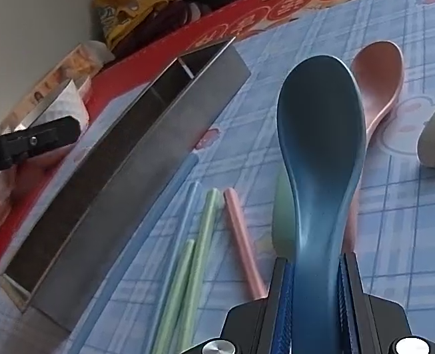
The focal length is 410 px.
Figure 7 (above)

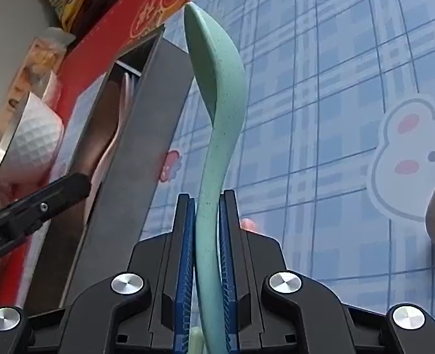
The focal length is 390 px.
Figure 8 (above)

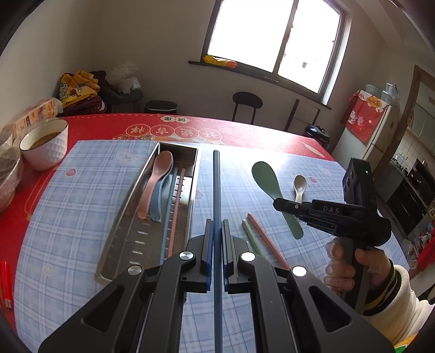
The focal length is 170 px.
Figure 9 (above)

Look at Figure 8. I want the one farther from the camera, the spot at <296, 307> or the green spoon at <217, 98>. the green spoon at <217, 98>
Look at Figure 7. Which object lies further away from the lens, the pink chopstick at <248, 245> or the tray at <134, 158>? the tray
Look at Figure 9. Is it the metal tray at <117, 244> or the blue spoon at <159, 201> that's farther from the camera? the blue spoon
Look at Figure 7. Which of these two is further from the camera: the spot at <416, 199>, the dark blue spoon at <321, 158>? the spot at <416, 199>
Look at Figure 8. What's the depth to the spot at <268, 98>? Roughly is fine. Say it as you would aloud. twenty-one centimetres
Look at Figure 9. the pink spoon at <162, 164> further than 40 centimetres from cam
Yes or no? no
